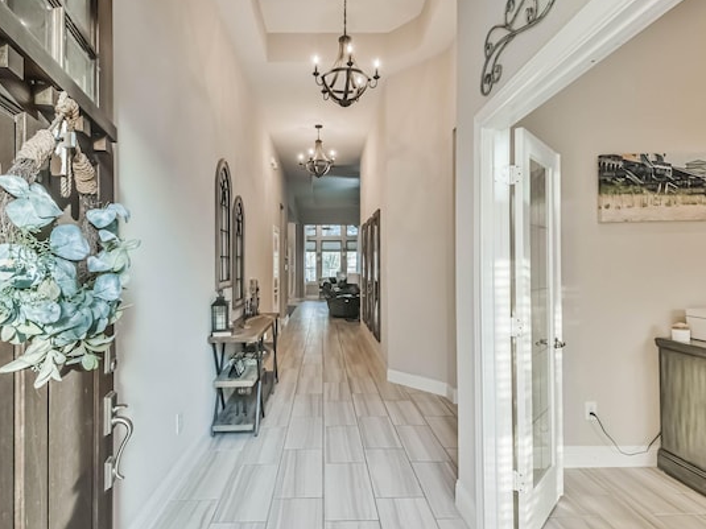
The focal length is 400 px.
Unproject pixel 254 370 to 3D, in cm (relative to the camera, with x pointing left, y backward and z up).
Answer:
(92, -359, -97)

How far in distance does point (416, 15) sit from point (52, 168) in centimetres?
451

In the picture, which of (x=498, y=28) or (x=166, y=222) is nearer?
(x=498, y=28)

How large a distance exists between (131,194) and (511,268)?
2.02 m

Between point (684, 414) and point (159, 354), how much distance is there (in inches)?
140

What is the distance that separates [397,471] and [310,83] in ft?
15.8

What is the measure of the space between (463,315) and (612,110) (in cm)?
212

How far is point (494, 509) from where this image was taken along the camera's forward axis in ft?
6.89

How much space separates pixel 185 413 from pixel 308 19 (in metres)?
4.26

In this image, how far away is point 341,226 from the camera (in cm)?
1783

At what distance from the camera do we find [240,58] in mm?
4677

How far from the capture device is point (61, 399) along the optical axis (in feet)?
3.62

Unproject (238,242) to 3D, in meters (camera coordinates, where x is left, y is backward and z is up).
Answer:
(1.34, -4.52, 0.26)

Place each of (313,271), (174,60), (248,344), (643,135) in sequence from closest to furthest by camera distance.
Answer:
(174,60), (643,135), (248,344), (313,271)

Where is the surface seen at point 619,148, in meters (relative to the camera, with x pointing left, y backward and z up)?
(-2.03, -3.20, 0.89)

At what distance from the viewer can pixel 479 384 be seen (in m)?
2.16

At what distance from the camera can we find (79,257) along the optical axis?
0.86 m

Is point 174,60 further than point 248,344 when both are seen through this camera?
No

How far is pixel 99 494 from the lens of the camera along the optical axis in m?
1.34

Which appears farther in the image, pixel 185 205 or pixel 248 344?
pixel 248 344

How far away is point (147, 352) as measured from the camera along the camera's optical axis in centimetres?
213

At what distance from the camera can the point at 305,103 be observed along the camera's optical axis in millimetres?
6168

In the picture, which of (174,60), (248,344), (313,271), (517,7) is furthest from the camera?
(313,271)
